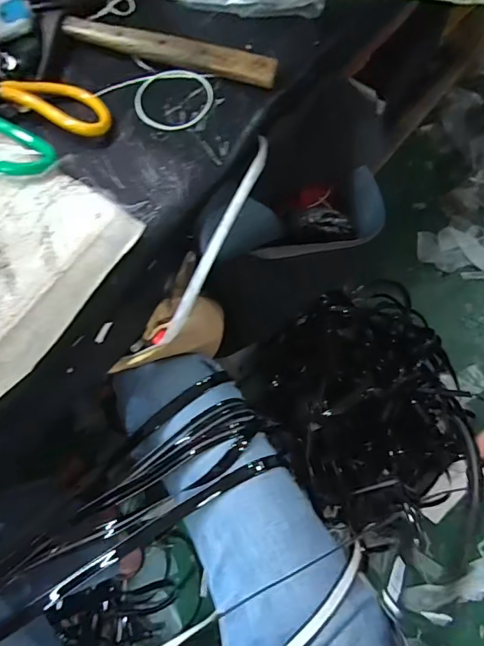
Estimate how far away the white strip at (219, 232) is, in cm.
40.7
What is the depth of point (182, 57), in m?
0.433
